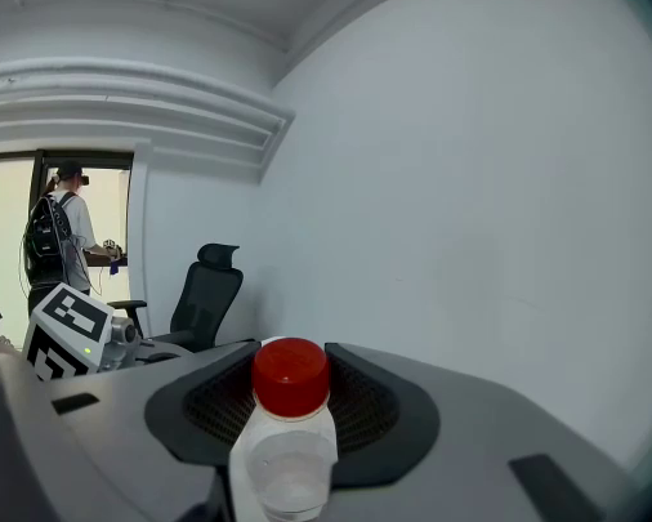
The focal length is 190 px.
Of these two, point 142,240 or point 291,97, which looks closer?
point 142,240

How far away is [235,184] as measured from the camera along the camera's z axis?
54.32 inches

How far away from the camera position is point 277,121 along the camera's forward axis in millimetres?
1200

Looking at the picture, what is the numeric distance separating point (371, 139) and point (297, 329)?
1.150 meters

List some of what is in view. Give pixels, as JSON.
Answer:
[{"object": "red cap", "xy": [290, 377]}]

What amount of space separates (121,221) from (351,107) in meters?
1.840

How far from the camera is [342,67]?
2.643ft

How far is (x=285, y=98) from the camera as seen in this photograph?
3.875ft

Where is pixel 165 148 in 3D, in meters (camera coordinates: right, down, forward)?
(-1.121, -0.790, 0.965)

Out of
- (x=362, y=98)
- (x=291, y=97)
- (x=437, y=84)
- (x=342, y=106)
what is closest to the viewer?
(x=437, y=84)

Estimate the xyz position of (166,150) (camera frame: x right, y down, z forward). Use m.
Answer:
(-1.115, -0.782, 0.974)

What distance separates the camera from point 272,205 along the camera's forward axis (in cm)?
135.3

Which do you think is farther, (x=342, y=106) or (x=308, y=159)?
(x=308, y=159)

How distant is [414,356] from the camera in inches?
27.86

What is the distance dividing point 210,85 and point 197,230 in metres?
0.992

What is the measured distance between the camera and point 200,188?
1206 mm

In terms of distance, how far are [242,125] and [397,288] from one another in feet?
4.889

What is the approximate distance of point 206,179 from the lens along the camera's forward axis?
1224 millimetres
